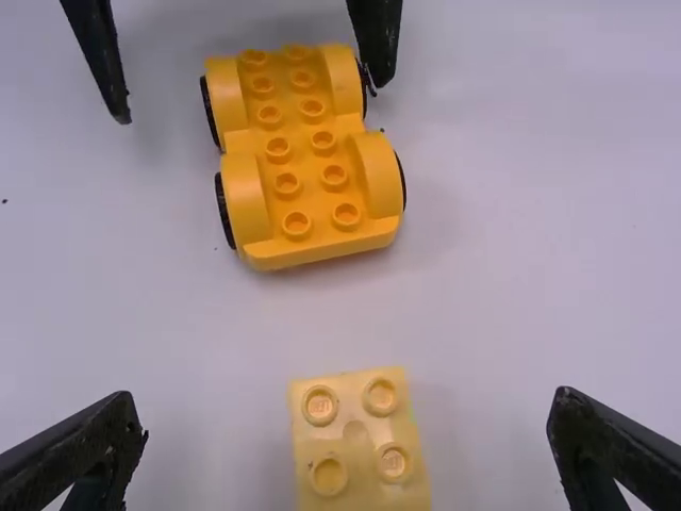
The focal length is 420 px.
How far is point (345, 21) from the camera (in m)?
0.214
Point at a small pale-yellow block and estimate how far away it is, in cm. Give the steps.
Pixel: (360, 445)
Opposite edges: (294, 447), (418, 438)
Span in the image = √((418 - 294)² + (447 - 438)²) = 124 px
Real span ≈ 3.1 cm
Distance = focal length × real span / span in the image = 420 × 3.1 / 124 = 10.5 cm
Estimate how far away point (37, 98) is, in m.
0.180
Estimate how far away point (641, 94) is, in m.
0.199
